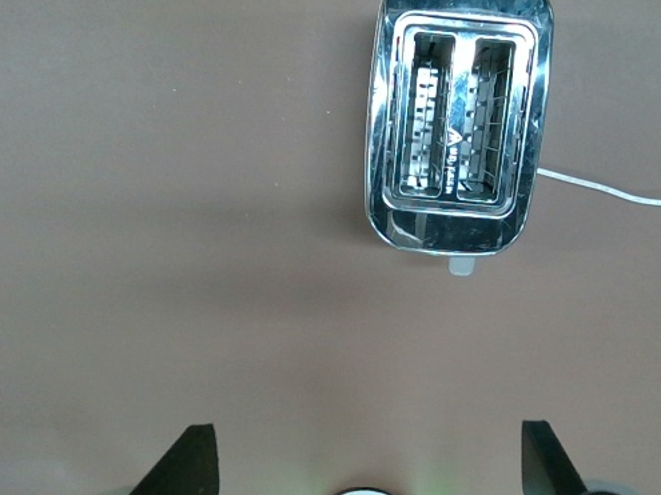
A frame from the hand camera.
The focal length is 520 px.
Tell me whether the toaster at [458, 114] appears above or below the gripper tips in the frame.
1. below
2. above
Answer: 2.
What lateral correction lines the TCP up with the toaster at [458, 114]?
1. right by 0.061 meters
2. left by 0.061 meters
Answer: 1.
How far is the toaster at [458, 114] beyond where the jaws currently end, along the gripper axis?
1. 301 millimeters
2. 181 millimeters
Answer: 1.
